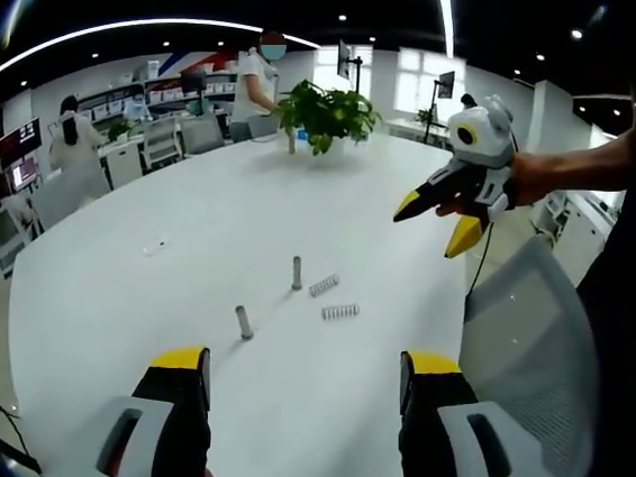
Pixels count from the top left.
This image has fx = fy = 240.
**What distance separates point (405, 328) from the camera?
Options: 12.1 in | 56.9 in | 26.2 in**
12.1 in

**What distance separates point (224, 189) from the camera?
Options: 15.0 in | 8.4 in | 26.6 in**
26.6 in

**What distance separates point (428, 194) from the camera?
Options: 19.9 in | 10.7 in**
10.7 in

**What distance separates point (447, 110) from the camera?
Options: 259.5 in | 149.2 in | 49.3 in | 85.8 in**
149.2 in

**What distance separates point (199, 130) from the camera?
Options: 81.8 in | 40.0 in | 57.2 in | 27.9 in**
81.8 in

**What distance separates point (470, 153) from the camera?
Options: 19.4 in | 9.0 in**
9.0 in

